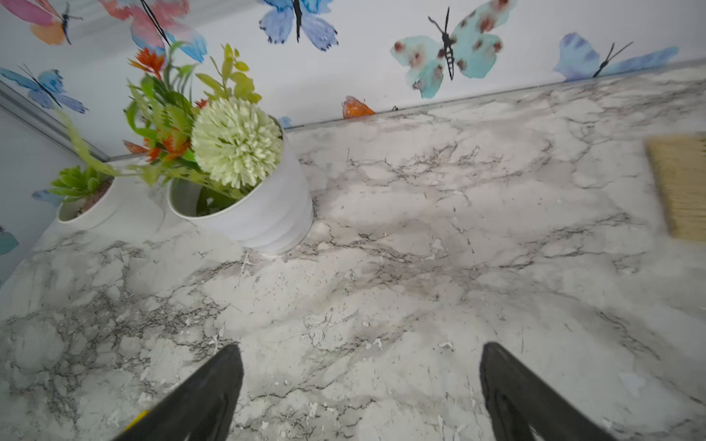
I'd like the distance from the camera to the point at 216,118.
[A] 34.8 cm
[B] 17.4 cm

B

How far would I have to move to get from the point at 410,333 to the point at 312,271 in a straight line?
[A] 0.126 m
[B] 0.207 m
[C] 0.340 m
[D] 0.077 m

A

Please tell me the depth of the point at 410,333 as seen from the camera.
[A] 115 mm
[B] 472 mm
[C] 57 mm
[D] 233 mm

D

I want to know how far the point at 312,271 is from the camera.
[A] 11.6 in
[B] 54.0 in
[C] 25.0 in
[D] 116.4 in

A

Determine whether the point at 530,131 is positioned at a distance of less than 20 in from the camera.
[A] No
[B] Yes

B

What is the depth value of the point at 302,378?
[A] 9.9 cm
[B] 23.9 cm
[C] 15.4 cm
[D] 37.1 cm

B

